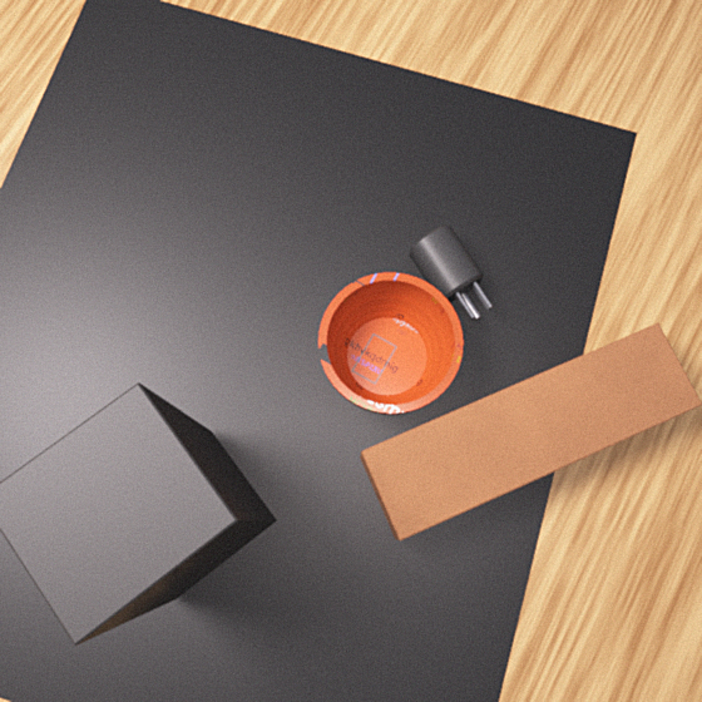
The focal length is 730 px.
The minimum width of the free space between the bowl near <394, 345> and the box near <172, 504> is 2.8 inches.
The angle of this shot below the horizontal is 77 degrees.
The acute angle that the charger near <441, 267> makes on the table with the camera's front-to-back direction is 33 degrees.
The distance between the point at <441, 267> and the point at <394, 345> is 2.2 inches.
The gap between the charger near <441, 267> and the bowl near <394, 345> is 0.4 inches.
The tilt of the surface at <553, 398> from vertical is 90 degrees.
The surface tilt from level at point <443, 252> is 2 degrees.
